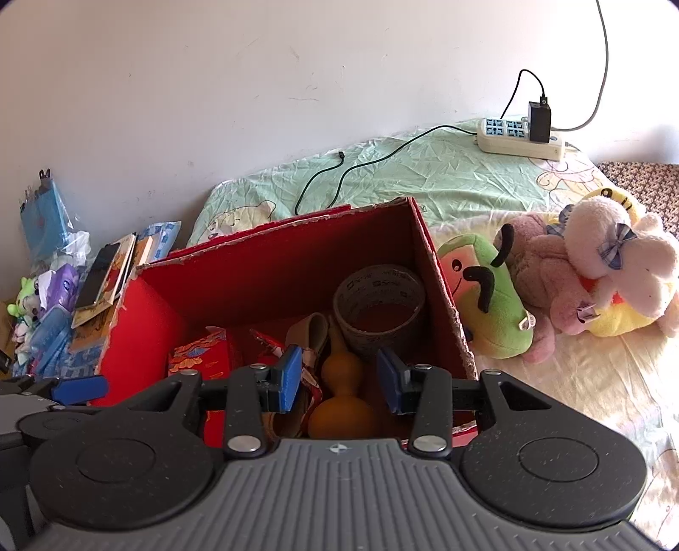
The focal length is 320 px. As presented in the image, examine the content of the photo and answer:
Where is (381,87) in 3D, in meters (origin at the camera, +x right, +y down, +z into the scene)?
(0.072, -0.371, 0.519)

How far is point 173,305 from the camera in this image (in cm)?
31.1

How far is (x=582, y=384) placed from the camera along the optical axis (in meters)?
0.221

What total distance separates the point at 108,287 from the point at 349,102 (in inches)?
21.78

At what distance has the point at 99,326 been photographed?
1.348 ft

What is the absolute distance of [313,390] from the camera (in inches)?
10.06

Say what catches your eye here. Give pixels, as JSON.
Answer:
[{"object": "bedsheet", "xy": [424, 170]}]

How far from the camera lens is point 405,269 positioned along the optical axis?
28.6 cm

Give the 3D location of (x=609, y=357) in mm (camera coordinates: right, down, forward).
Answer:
(263, 75, 223)

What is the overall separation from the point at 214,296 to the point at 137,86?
45.9 centimetres

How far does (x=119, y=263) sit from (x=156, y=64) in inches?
14.77

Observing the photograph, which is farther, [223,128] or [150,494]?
[223,128]

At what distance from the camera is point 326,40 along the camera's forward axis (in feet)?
1.439

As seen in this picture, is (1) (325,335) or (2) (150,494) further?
(1) (325,335)

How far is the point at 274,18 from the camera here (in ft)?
1.289

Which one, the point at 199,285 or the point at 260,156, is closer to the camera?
the point at 199,285

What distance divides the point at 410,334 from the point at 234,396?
20.6 centimetres

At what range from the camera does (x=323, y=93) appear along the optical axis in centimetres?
51.0
